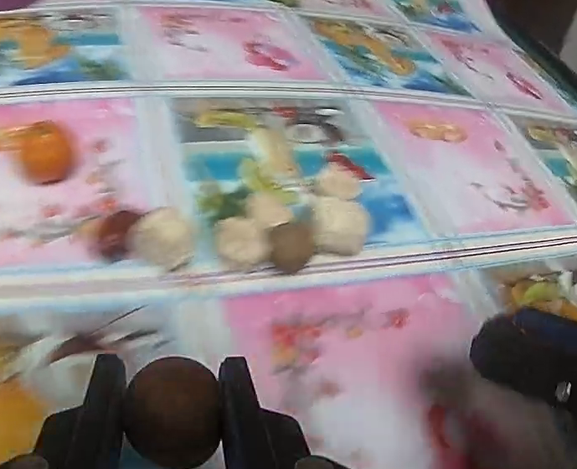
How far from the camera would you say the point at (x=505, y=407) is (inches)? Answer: 8.5 inches
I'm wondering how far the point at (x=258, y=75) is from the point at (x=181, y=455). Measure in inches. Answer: 11.7 inches
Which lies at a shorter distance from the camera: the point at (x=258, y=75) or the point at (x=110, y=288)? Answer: The point at (x=110, y=288)
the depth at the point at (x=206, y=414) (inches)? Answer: 4.1 inches
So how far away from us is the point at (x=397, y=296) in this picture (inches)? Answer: 9.6 inches
